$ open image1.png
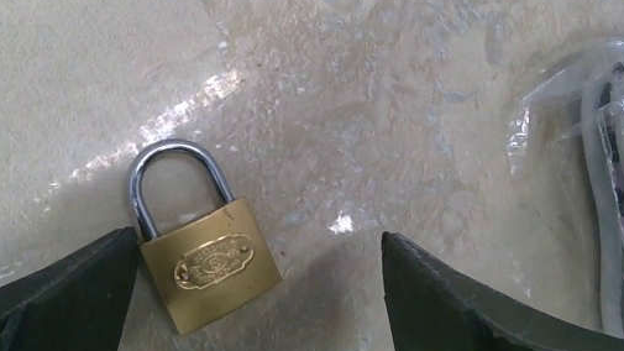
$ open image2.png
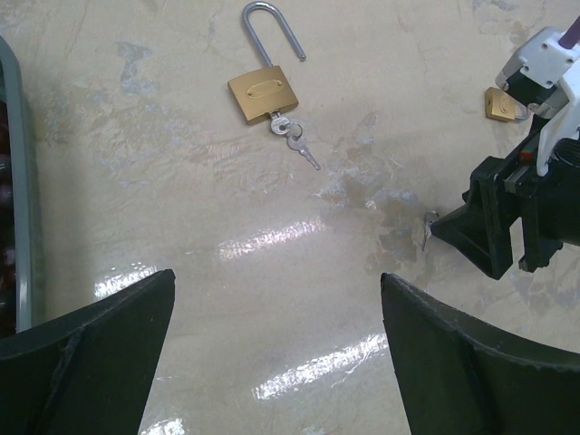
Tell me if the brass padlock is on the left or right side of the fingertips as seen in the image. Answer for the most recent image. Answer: right
